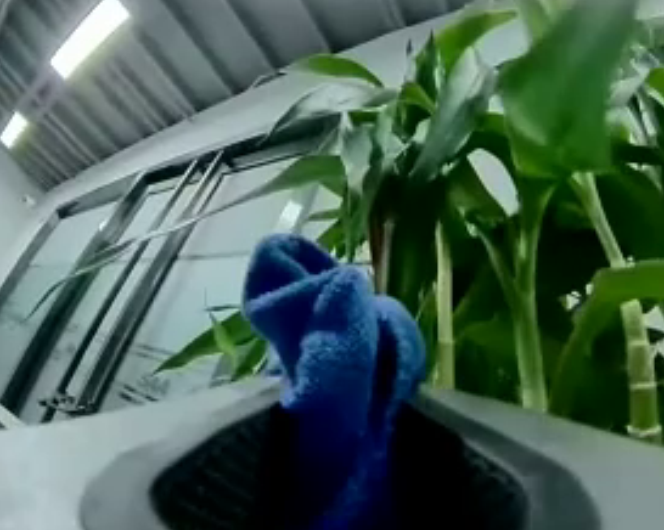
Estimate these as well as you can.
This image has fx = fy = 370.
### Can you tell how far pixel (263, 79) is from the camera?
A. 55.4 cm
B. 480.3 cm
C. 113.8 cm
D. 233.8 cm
D

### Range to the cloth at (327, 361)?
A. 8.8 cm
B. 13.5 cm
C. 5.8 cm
A

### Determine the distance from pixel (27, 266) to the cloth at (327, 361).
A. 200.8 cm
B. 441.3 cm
B

